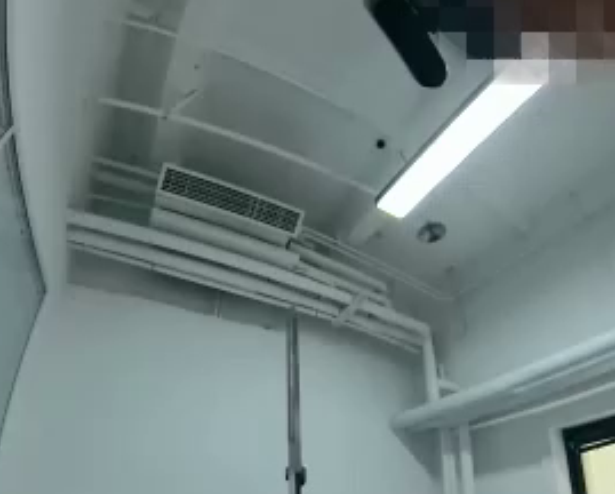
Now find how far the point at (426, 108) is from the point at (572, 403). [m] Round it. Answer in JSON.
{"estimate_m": 2.2}

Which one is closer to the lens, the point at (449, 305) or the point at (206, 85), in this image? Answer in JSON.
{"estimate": "point at (206, 85)"}

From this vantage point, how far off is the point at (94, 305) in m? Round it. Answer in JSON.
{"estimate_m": 2.1}

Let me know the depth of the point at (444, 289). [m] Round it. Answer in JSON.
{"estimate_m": 3.2}

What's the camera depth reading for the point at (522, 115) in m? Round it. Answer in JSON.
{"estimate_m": 2.1}

